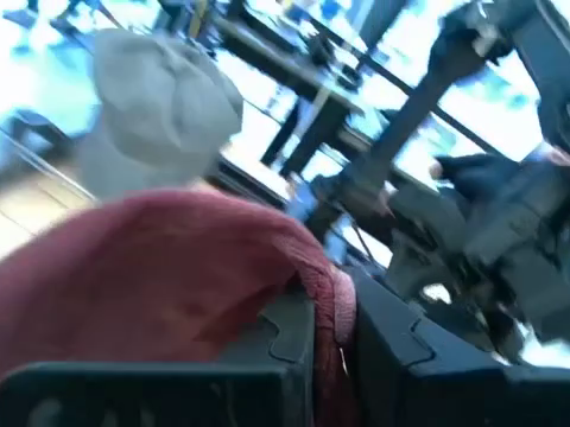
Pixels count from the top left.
Q1. Find the distance between the surface at (350, 163) and the camera. Use cm.
A1. Estimated at 61.4 centimeters.

Q2. Find the distance between the surface at (146, 94) and the camera. Use cm.
A2. Estimated at 43.8 centimeters.

Q3. Find the distance between the surface at (387, 21) and the camera. Use cm.
A3. Estimated at 92.5 centimeters.

Q4. Find the distance between the red hat seen at (133, 273) and the camera. Use cm.
A4. Estimated at 10.8 centimeters.

